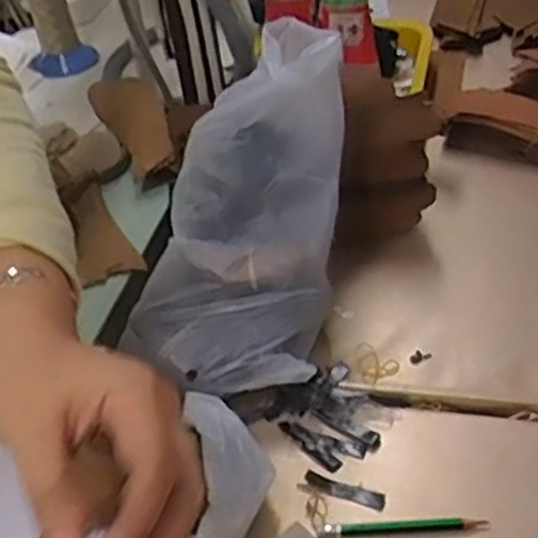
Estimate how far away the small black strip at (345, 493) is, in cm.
50.3
